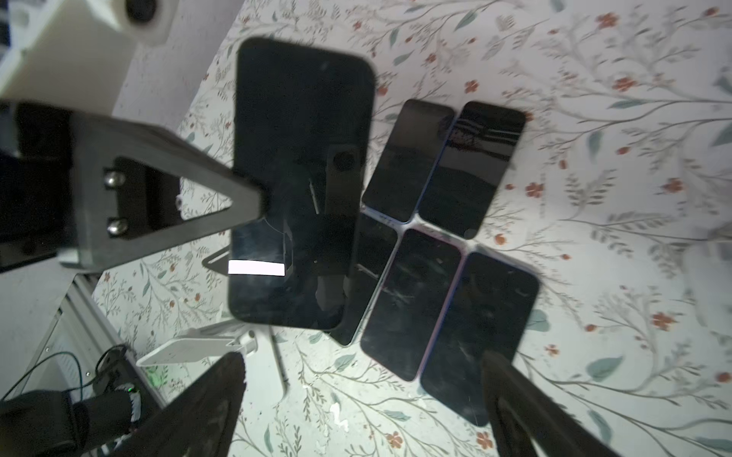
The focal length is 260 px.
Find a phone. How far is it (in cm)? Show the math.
Pixel: (415, 143)
Edge pixels: (384, 214), (432, 103)
Span in pixels = sqrt((432 - 384)^2 + (214 - 103)^2) = 121 px
Real span ≈ 14.4 cm
Depth = focal length * real span / span in pixels = 260 * 14.4 / 121 = 30.9 cm
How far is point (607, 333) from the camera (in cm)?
22.8
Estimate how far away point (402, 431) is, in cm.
26.9
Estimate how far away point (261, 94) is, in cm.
13.0
